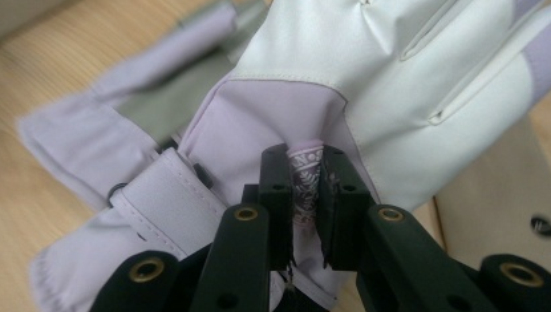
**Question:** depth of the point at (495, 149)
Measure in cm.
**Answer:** Close to 20.8 centimetres.

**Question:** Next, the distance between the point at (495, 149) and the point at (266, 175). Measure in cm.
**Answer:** Looks like 20.3 centimetres.

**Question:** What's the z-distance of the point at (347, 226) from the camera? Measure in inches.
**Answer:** It's about 3.1 inches away.

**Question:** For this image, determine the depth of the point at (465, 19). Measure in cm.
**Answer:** Around 10.3 centimetres.

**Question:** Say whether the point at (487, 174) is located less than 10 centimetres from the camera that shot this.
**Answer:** no

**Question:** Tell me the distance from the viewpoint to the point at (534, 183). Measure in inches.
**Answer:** Roughly 7.8 inches.

